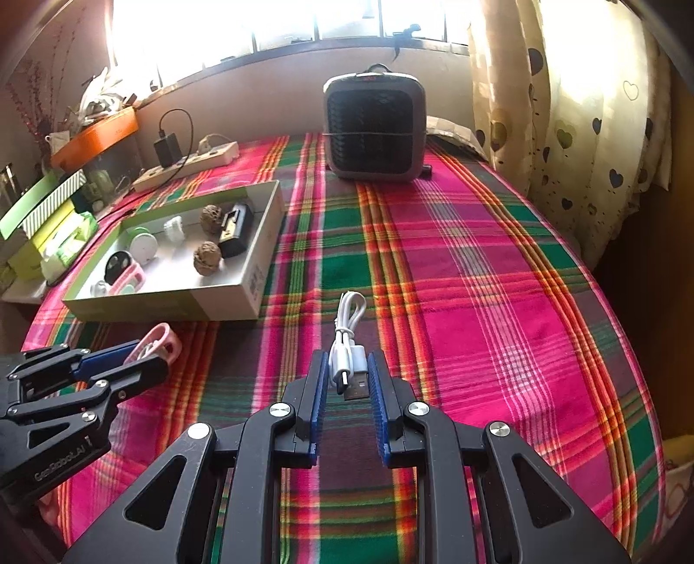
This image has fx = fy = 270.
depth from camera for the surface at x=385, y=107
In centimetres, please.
approx. 23 centimetres

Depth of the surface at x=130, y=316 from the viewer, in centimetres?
approx. 17 centimetres

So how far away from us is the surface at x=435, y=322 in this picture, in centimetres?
approx. 17 centimetres

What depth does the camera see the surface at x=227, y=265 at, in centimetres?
approx. 22 centimetres

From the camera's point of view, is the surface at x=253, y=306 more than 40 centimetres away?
no

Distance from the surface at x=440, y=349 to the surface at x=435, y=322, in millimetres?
approx. 20 millimetres

